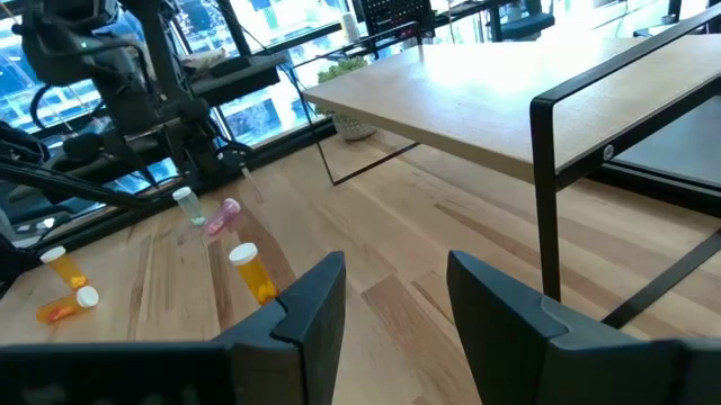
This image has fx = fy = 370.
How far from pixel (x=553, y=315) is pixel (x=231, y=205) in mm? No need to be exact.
Approximately 556 millimetres.

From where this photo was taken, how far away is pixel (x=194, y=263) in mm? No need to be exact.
Maybe 476 millimetres.

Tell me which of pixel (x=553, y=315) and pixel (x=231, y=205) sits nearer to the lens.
Pixel (x=553, y=315) is the nearer one.

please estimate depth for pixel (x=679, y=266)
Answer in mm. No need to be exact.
Estimated at 271 millimetres.

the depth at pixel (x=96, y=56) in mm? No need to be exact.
About 447 millimetres from the camera.

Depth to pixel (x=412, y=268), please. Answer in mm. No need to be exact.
Depth: 352 millimetres.

